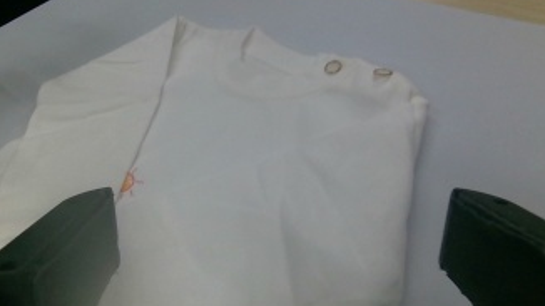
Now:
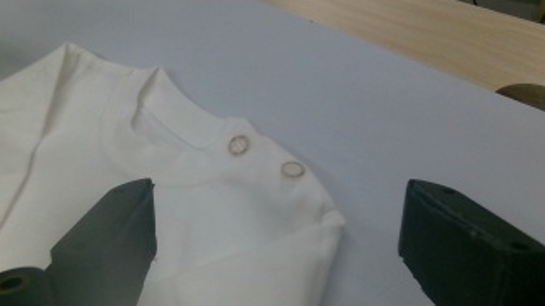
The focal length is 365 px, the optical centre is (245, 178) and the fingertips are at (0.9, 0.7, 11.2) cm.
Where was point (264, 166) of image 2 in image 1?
[358, 75]
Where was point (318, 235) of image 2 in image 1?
[411, 108]
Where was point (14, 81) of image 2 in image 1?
[138, 42]
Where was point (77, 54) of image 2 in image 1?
[184, 23]
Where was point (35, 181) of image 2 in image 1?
[166, 105]
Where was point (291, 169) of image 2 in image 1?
[382, 71]
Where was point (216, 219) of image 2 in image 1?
[324, 112]
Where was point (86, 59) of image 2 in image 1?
[191, 27]
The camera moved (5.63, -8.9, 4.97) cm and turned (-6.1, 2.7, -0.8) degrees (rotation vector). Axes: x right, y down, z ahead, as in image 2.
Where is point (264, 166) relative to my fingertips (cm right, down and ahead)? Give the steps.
Same point in image 1: (358, 75)
Lens distortion: small
With the camera's turn undone = (358, 75) rotated by (6.1, -2.7, 0.8) degrees = (345, 35)
Shift in y = 35 − 166 = -131 px
Pixels from centre = 35 − 178 = -143 px
Depth = (focal length × move down − pixels from centre × move ahead) ÷ shift = (365 × (-8.9) − (-143) × 4.97) ÷ (-131) = (-3248.5 − (-710.71)) ÷ (-131) = -2537.79 ÷ (-131) = 19.4 cm
Right of the camera = (x − centre x) × depth ÷ focal length = (264 − 245) × 19.4 ÷ 365 = 1.0 cm
Down from the camera = (y − centre y) × depth ÷ focal length = (166 − 178) × 19.4 ÷ 365 = -0.6 cm
From the fingertips = (right, down, depth) − fingertips = (1.0, -0.6, 19.4) − (0.9, 0.7, 11.2) = (0.1, -1.3, 8.2) cm
Between the fingers? no
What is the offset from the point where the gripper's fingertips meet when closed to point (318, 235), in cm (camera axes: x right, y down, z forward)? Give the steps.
Same point in image 1: (411, 108)
Lens distortion: small
With the camera's turn undone = (411, 108) rotated by (6.1, -2.7, 0.8) degrees = (396, 71)
Shift in y = 71 − 235 = -164 px
Pixels from centre = 71 − 178 = -107 px
Depth = (focal length × move down − pixels from centre × move ahead) ÷ shift = (365 × (-8.9) − (-107) × 4.97) ÷ (-164) = (-3248.5 − (-531.79)) ÷ (-164) = -2716.71 ÷ (-164) = 16.6 cm
Right of the camera = (x − centre x) × depth ÷ focal length = (318 − 245) × 16.6 ÷ 365 = 3.3 cm
Down from the camera = (y − centre y) × depth ÷ focal length = (235 − 178) × 16.6 ÷ 365 = 2.6 cm
From the fingertips = (right, down, depth) − fingertips = (3.3, 2.6, 16.6) − (0.9, 0.7, 11.2) = (2.4, 1.9, 5.4) cm
Between the fingers? no
